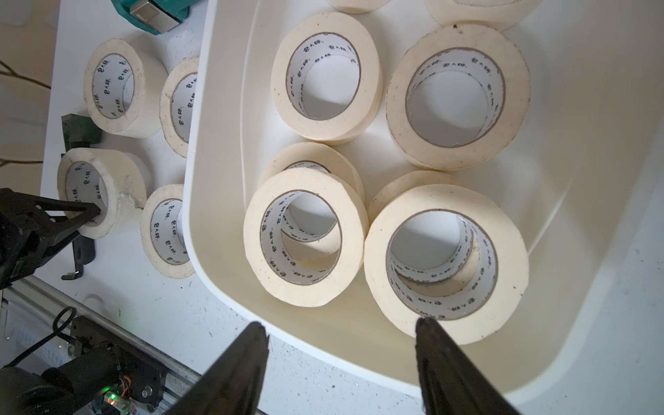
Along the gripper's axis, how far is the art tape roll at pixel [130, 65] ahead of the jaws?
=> 28.8 cm
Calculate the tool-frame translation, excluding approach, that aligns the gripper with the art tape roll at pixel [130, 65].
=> 27.5 cm left, 10.4 cm up
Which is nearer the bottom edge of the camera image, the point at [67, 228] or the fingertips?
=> the fingertips
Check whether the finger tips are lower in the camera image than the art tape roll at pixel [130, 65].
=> yes
